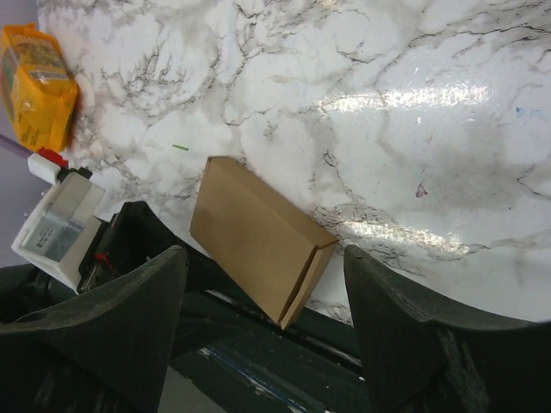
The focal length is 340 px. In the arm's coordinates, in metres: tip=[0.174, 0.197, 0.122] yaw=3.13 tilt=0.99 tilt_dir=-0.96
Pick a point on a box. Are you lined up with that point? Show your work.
Box: pixel (272, 249)
Spot straight below the gripper: (375, 221)
Offset right in the picture ≈ -0.069 m
Offset up in the picture ≈ -0.024 m
Picture right, in the arm's axes = (cos(yaw), sin(yaw)) = (cos(3.13), sin(3.13)) = (-1.000, 0.012)
Picture up, in the arm's axes = (-sin(yaw), cos(yaw)) = (-0.012, -1.000)
Move = offset right · picture right + offset up · picture up = -0.069 · (-1.000, 0.012) + (-0.024) · (-0.012, -1.000) = (0.069, 0.023) m
New position = tip + move = (0.174, 0.197) + (0.069, 0.023) = (0.243, 0.220) m
Distance to move = √(0.069² + 0.023²) = 0.073 m
Lined up (within 0.02 m)? 0.073 ≥ 0.02, so no
